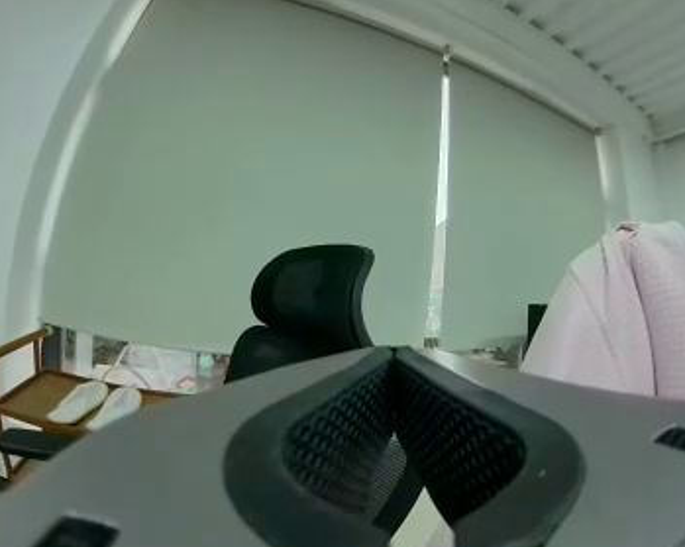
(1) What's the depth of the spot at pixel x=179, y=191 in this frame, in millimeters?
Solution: I'd say 1176 millimeters.
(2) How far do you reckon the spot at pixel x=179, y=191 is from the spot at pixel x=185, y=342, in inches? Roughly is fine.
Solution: They're about 25 inches apart.
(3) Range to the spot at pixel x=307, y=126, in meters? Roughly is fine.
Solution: 1.30 meters or so.
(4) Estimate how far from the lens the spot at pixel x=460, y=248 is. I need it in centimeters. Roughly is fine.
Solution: Roughly 153 centimeters.
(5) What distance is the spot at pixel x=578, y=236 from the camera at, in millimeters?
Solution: It's 1822 millimeters away.
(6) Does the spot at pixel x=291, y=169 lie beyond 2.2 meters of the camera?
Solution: No
